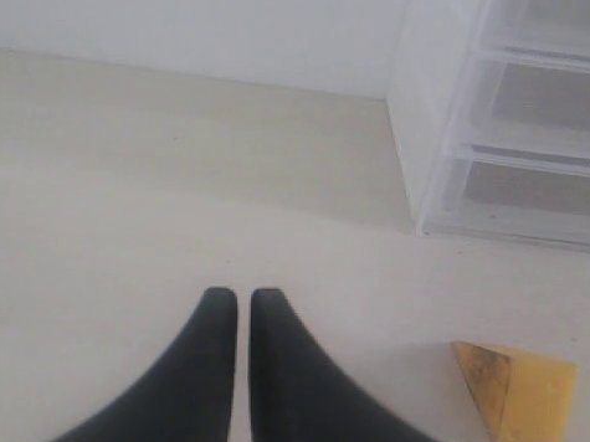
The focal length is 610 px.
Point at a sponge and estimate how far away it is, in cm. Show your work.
Location: (516, 394)
Edges: (470, 395), (570, 406)
Apparent span = sqrt((570 - 470)**2 + (406 - 395)**2) = 101 px
Actual span ~ 5.2 cm
Distance = focal length * actual span / apparent span = 610 * 5.2 / 101 = 31.4 cm
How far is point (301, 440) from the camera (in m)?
0.065
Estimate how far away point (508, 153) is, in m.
0.439
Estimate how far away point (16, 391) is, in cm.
32.3
